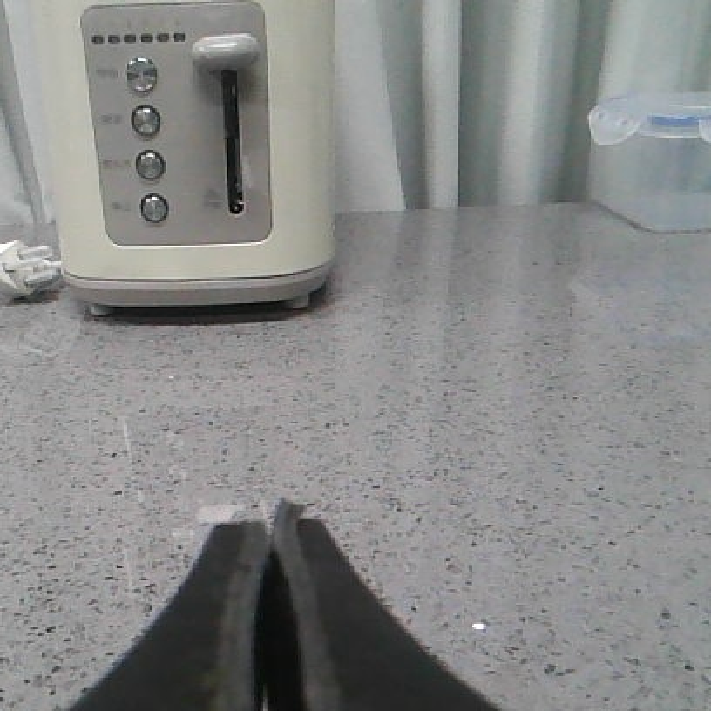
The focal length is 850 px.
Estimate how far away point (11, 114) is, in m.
0.652
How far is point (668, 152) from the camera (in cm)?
54.9
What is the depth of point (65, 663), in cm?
22.2
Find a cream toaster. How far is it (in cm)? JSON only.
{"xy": [189, 108], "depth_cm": 39.9}
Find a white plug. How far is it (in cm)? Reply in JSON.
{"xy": [14, 269], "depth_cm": 48.1}
